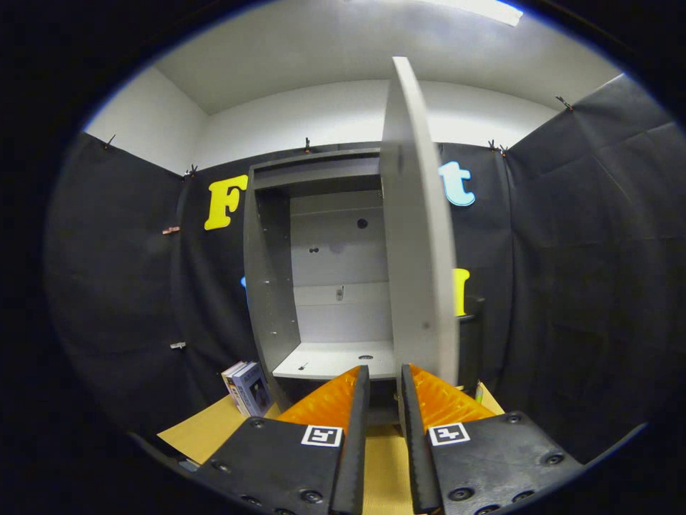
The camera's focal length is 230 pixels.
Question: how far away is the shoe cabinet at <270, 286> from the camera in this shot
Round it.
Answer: The shoe cabinet at <270, 286> sits about 64 centimeters away.

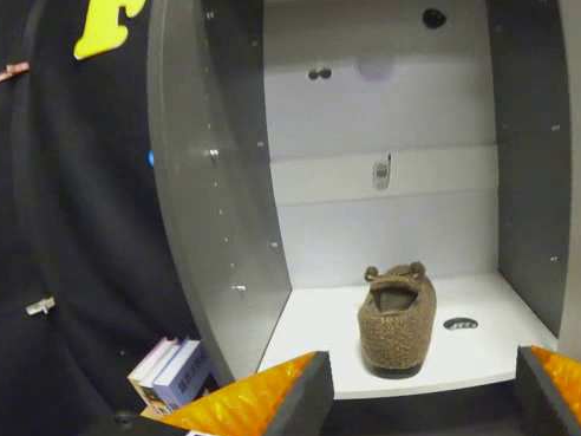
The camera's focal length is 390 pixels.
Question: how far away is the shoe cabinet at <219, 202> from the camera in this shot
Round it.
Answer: The shoe cabinet at <219, 202> sits about 39 centimeters away.

